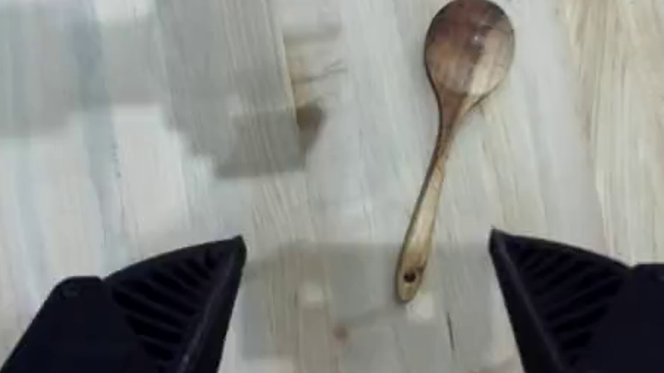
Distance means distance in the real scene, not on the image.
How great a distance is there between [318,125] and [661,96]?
0.929 ft

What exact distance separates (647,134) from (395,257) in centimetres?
23.0

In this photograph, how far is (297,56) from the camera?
426mm

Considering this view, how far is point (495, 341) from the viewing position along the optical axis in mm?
411

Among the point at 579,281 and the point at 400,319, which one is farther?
the point at 400,319

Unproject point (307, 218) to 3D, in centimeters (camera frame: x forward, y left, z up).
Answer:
(41.6, 1.8, -2.5)

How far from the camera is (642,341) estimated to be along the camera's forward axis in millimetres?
132

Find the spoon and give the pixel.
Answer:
(451, 122)

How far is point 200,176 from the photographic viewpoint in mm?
417

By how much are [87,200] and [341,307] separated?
207mm

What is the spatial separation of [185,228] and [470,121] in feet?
0.78

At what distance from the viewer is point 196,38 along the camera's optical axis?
42.5 centimetres

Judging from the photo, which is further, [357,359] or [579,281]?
[357,359]

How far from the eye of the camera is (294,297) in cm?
41.1

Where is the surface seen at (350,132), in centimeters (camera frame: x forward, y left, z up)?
(42.2, -1.5, 4.2)

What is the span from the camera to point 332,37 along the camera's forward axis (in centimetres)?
42.7

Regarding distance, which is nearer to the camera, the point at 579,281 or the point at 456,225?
the point at 579,281

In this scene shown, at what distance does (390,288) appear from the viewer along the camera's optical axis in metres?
0.41
